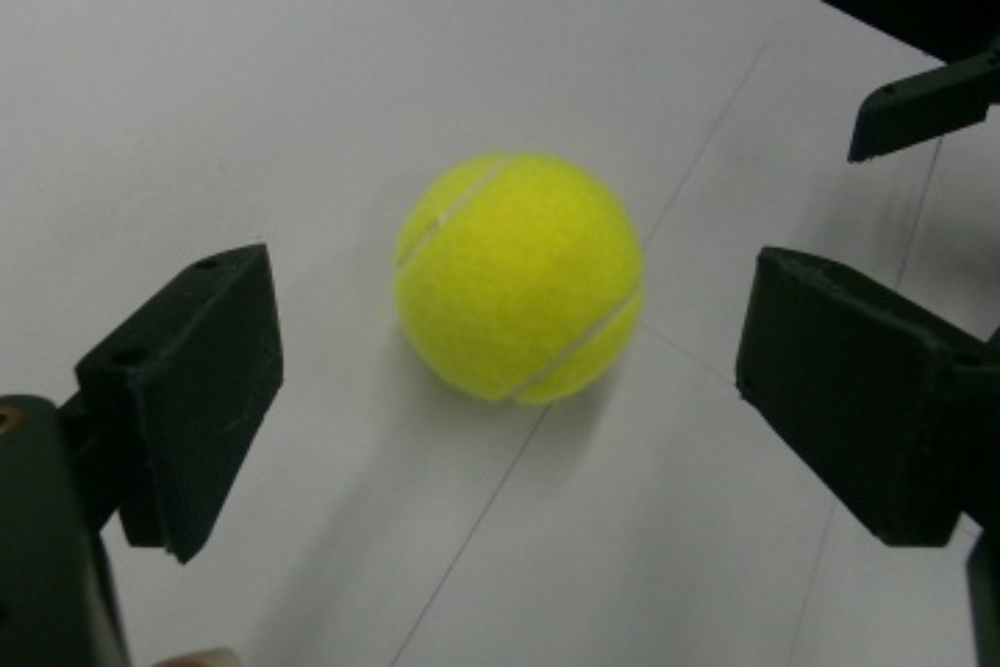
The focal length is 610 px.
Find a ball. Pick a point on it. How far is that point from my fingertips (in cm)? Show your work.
Where the fingertips would meet: at (498, 307), depth ≈ 10.8 cm
Ball: at (518, 273), depth ≈ 13.5 cm
Forward = object depth − fingertip depth = 13.5 − 10.8 = 2.7 cm
Right of the fingertips ≈ 0.6 cm
Down from the fingertips ≈ -0.9 cm
Total distance = √(forward² + right² + down²) = √(2.7² + 0.6² + (-0.9)²) = 2.9 cm
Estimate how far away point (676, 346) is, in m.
0.207
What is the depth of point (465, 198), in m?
0.142
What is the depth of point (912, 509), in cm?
7.4
